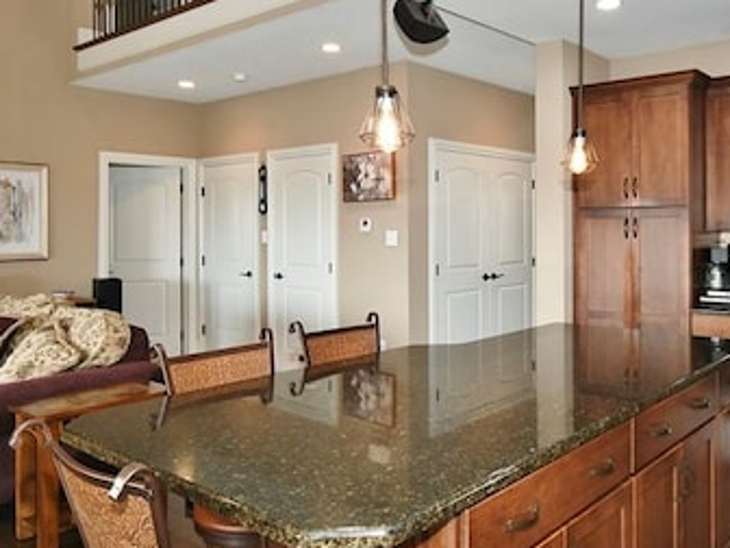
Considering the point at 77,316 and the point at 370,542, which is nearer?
the point at 370,542

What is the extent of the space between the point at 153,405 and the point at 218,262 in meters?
4.93

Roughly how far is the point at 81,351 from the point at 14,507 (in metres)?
0.84

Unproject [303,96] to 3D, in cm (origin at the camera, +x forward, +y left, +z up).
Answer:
(588, 51, 155)

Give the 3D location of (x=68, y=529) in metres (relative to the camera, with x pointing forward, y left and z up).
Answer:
(3.47, 1.33, -1.16)

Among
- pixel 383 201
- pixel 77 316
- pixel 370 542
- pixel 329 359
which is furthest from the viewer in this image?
pixel 383 201

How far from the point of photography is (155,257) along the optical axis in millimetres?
7214

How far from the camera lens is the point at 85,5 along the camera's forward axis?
6326 mm

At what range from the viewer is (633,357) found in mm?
2402

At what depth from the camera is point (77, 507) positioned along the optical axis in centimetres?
139

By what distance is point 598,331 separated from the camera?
2.99 m

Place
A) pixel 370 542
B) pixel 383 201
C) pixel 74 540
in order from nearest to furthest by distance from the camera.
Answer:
pixel 370 542, pixel 74 540, pixel 383 201

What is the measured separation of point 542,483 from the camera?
4.94ft

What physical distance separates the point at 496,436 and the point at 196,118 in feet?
20.1

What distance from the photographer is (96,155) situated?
647 cm

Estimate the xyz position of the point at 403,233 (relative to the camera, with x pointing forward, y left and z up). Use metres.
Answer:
(5.15, -0.31, 0.32)

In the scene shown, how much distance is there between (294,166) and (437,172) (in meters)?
1.40

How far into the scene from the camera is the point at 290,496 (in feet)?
4.33

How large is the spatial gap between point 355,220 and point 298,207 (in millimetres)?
712

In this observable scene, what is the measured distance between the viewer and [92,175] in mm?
6463

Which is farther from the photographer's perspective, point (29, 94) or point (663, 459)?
point (29, 94)

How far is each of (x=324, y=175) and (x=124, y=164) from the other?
7.02ft
